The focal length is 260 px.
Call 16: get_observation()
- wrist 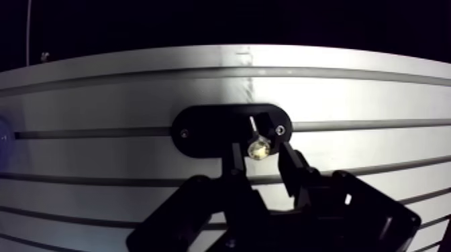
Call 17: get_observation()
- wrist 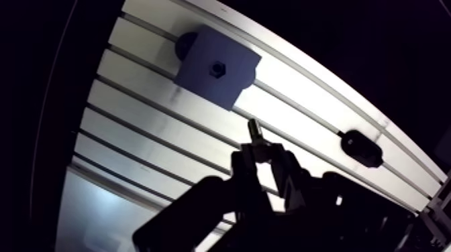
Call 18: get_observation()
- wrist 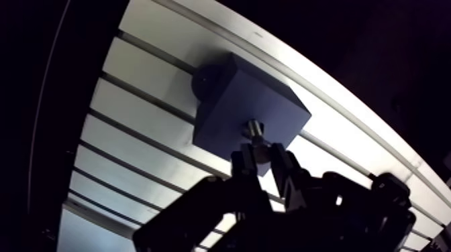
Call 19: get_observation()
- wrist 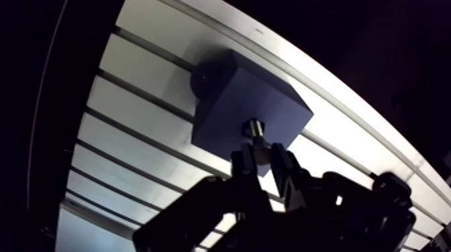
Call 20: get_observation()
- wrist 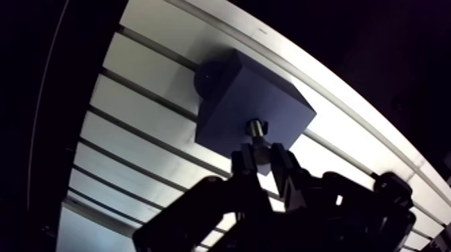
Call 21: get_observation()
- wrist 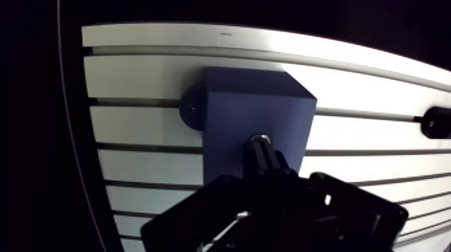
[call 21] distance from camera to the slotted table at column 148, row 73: 22 cm
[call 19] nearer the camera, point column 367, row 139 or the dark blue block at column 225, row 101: The dark blue block at column 225, row 101
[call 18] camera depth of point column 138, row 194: 34 cm
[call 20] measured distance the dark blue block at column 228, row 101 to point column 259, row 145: 4 cm
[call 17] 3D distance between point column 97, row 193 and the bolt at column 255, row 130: 35 cm
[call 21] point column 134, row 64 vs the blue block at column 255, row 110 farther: Point column 134, row 64
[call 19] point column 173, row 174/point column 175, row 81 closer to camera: Point column 175, row 81
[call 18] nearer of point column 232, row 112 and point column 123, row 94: Point column 232, row 112
